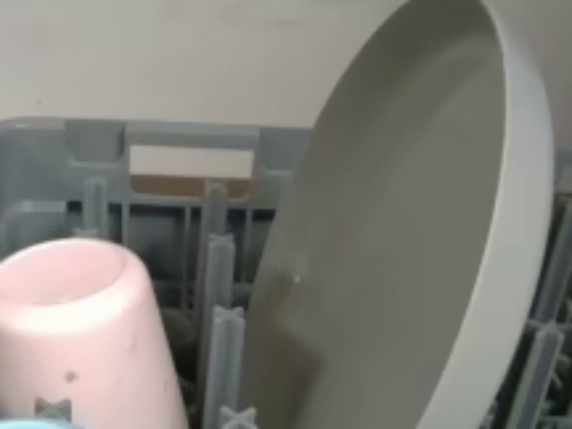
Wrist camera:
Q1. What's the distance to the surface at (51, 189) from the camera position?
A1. 42.8 centimeters

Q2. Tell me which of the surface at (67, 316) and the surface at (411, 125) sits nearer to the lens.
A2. The surface at (67, 316)

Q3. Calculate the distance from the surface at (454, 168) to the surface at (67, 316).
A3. 12.9 centimeters

